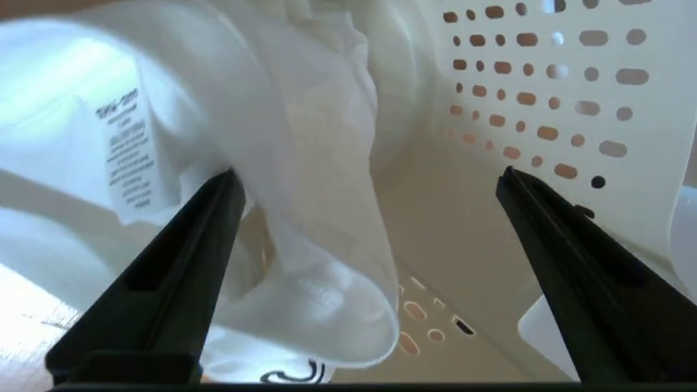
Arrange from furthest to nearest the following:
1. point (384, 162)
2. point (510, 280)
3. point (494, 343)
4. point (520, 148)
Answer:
1. point (384, 162)
2. point (520, 148)
3. point (510, 280)
4. point (494, 343)

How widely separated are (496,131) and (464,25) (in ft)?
0.47

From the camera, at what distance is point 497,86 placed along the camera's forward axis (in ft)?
1.51

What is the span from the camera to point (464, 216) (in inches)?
16.75

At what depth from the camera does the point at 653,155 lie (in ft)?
1.09

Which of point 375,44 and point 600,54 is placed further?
point 375,44

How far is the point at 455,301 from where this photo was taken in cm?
33.7

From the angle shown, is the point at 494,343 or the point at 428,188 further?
the point at 428,188

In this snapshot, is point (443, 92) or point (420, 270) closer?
point (420, 270)

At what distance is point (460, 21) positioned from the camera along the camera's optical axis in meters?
0.46

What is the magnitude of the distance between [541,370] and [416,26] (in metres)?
0.42

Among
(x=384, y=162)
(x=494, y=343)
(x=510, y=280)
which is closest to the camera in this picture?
(x=494, y=343)

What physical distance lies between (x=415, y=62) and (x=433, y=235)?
0.25 metres

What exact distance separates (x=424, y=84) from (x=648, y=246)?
0.33m

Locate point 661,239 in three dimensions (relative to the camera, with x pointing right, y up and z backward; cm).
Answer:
(28.8, -4.1, -32.1)

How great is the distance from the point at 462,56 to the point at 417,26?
0.239ft

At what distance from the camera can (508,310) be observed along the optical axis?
1.076 ft

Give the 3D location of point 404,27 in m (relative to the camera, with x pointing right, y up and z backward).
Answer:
(0.079, 0.224, -0.477)

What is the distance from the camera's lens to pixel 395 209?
457 mm

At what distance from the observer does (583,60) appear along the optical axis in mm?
362

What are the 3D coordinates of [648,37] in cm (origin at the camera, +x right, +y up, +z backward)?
(26.6, 13.8, -31.1)

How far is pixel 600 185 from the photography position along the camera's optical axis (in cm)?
36.9

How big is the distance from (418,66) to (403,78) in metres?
0.03
